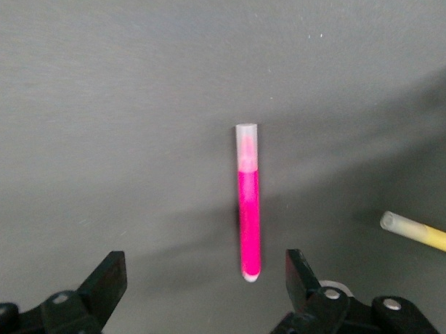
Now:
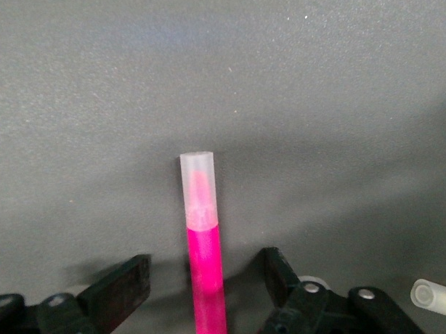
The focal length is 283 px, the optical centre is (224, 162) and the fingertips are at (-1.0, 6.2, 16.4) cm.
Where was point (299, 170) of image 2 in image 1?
[311, 137]
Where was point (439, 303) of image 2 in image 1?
[397, 226]
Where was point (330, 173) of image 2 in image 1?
[331, 140]
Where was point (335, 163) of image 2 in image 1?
[335, 133]
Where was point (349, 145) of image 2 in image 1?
[345, 121]
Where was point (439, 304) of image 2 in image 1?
[397, 227]
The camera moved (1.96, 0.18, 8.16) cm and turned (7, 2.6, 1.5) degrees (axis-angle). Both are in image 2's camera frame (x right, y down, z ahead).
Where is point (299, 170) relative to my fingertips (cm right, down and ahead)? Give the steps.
In image 1: (311, 137)
Lens distortion: small
With the camera's turn undone = (311, 137) rotated by (-7, -2.6, -1.5) degrees = (297, 170)
Shift in x = 297 − 299 = -2 px, too small to triangulate
Estimated depth ≈ 14.6 cm
Right of the camera = (x − centre x) × depth / focal length = (299 − 224) × 14.6 / 283 = 3.9 cm
Down from the camera = (y − centre y) × depth / focal length = (170 − 162) × 14.6 / 283 = 0.4 cm
Offset = (right, down, depth) − fingertips = (3.9, 0.4, 14.6) − (-1.0, 6.2, 16.4) = (4.9, -5.8, -1.8) cm
Would closing now pinch that exact spot? no
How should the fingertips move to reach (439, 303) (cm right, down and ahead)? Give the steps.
In image 1: (397, 226)
Lens distortion: small
With the camera's turn undone = (397, 226) rotated by (-7, -2.6, -1.5) degrees = (387, 257)
Shift in x = 387 − 439 = -52 px
Pixels from centre = 387 − 224 = 163 px
Depth = (focal length × move right − pixels from centre × move ahead) / shift = (283 × 1.96 − 163 × 8.16) / (-52) = (554.68 − 1330.08) / (-52) = -775.4 / (-52) = 14.9 cm
Right of the camera ≈ 11.5 cm
Down from the camera ≈ 7.5 cm
Offset = (right, down, depth) − fingertips = (11.5, 7.5, 14.9) − (-1.0, 6.2, 16.4) = (12.5, 1.3, -1.5) cm
Would closing now pinch that exact spot? no
